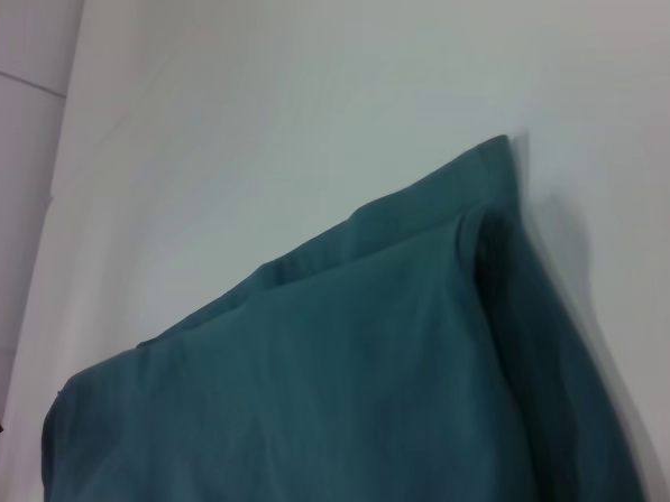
I'm trying to figure out if the spot at (149, 90) or the spot at (529, 260) is closer to the camera. Which?
spot at (529, 260)

What's the z-distance of the spot at (28, 458) from the camera? Give it in centimetres. Number only.
73.3

How far away does the spot at (208, 389) sit from the point where this was shot? Give it in centimetres. Number only.
40.4

Please tell me the depth of the spot at (18, 457) as seen from the camera. Give it in centimetres. Number only.
77.1

Would the spot at (594, 398) be farther from the viewpoint than the spot at (446, 205)? (Y/N)
N

How far is the spot at (594, 398) located from the spot at (28, 458)? Give it in centimetres. Number only.
68.6

